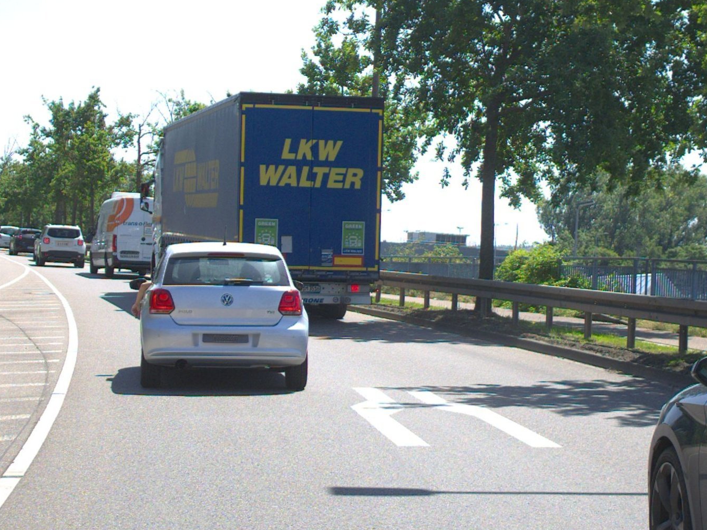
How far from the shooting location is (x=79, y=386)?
58.0 ft

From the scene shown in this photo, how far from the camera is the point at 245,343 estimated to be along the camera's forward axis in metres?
17.0

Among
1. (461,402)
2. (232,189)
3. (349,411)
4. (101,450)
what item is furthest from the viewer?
(232,189)

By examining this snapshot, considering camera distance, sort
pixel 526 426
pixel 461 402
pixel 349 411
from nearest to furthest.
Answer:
pixel 526 426 < pixel 349 411 < pixel 461 402

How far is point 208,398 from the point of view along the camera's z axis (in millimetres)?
16930

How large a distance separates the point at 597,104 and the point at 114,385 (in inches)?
586

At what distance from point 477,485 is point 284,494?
1.28 meters

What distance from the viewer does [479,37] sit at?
34026mm

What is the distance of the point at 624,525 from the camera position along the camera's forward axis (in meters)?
9.80

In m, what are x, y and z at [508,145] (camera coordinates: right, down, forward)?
(2.82, -2.17, 32.98)

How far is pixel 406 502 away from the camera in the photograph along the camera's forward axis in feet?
34.4

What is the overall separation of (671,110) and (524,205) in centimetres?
425

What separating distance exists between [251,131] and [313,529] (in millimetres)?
22415

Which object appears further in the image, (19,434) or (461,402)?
(461,402)

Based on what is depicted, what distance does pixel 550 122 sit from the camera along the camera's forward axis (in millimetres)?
31115

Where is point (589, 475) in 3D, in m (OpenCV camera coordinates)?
(1.56, 1.39, 11.97)

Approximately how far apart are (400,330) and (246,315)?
1329cm

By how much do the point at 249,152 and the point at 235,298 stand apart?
591 inches

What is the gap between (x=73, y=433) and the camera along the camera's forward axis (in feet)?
45.1

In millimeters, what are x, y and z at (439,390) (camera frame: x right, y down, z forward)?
(873, 1262, 18303)

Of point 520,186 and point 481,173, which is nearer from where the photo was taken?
point 481,173

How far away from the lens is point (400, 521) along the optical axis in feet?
32.1

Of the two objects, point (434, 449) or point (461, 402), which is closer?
point (434, 449)
